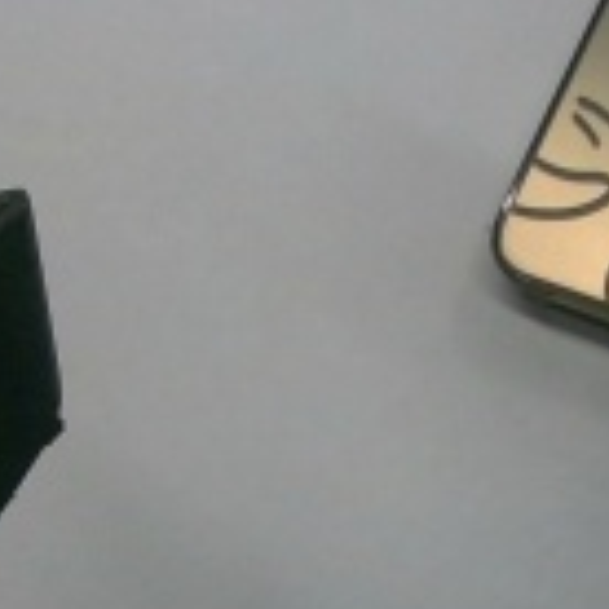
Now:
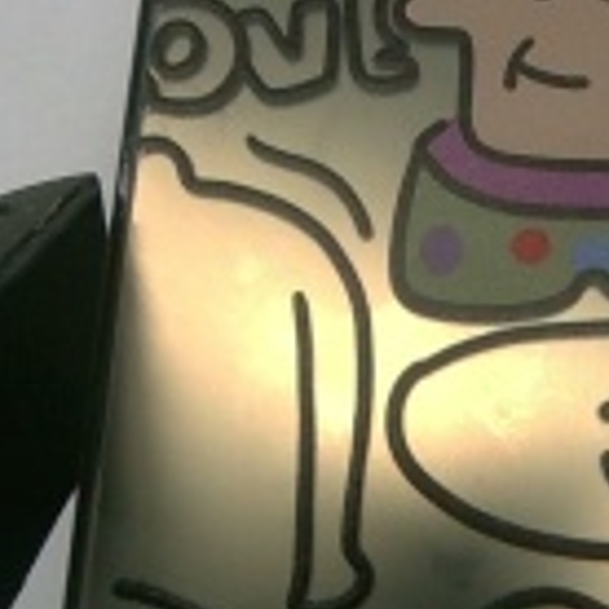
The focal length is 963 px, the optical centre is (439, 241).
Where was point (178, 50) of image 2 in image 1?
moved
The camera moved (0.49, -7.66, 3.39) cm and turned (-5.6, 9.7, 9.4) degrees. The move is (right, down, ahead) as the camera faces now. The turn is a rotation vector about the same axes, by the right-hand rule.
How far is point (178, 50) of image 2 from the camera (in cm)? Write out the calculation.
In image 1: it moved, so can't triangulate
Depth by eye ≈ 9.2 cm
